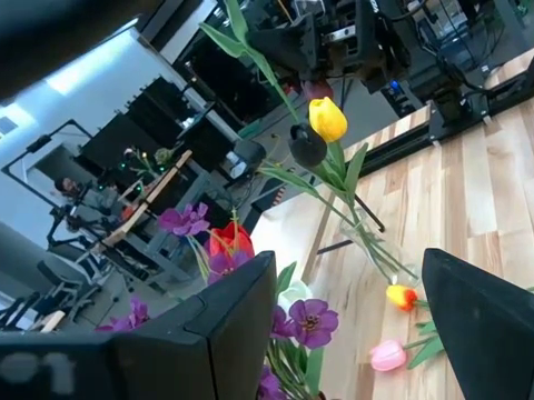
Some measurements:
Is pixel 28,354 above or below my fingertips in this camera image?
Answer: below
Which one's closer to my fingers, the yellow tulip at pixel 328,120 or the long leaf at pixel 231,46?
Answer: the yellow tulip
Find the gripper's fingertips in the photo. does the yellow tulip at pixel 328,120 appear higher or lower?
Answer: higher
